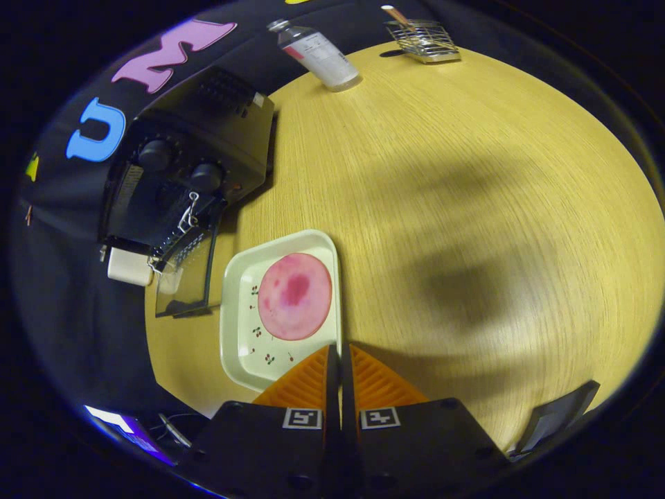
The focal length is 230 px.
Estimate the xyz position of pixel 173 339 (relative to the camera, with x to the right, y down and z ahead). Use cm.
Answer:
(-32.2, 20.0, 33.7)

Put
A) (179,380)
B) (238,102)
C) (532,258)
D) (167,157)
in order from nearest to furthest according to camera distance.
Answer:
(532,258), (167,157), (238,102), (179,380)

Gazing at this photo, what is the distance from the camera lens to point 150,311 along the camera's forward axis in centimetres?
45.7

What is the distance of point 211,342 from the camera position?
25.8 cm

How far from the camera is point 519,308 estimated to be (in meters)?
0.103

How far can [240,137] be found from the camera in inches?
8.52

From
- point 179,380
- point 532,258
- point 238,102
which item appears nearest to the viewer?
point 532,258

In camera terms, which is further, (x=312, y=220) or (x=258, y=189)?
(x=258, y=189)

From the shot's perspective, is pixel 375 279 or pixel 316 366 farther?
pixel 375 279

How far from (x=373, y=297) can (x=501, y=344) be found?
10.4cm

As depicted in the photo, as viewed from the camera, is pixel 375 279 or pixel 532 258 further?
pixel 375 279

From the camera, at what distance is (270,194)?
0.272 m

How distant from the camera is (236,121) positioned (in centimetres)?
21.5

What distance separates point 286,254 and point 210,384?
10.30 inches

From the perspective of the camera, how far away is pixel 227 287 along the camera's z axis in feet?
0.763

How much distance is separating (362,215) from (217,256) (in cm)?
22.9

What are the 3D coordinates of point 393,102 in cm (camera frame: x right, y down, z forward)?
(6.8, -19.6, 20.3)

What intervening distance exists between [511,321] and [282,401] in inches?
5.63

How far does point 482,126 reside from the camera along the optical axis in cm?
14.0

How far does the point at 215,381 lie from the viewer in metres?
0.236

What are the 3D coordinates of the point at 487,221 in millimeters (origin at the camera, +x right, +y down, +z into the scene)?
(107, -24, 130)

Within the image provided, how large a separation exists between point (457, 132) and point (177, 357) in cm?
57.2

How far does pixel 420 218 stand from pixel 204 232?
24.8cm
